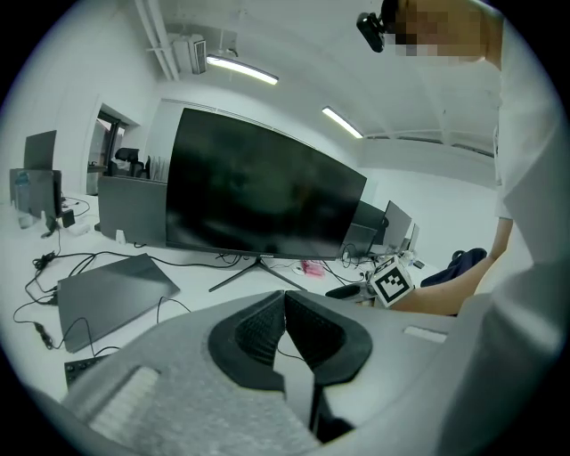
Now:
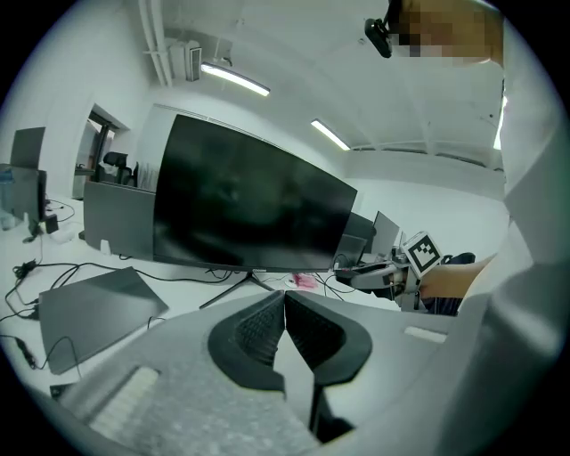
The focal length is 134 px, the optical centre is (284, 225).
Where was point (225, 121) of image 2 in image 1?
[234, 111]
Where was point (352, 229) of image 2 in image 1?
[361, 218]
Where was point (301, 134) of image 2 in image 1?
[312, 123]
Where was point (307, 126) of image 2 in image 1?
[318, 113]
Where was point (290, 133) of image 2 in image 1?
[301, 121]
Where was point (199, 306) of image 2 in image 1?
[209, 289]
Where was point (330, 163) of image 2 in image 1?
[343, 152]
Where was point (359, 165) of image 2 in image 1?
[373, 154]
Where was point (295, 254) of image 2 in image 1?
[303, 242]
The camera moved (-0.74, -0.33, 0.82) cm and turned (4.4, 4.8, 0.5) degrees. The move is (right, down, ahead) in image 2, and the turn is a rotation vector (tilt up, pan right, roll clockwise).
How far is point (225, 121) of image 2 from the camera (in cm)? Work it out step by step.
Match in image 1: (234, 111)
Lens distortion: too large to triangulate
Depth by eye ≈ 222.1 cm
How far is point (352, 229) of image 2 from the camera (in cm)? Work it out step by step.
Match in image 1: (361, 218)
Lens distortion: too large to triangulate
Depth by eye ≈ 129.3 cm
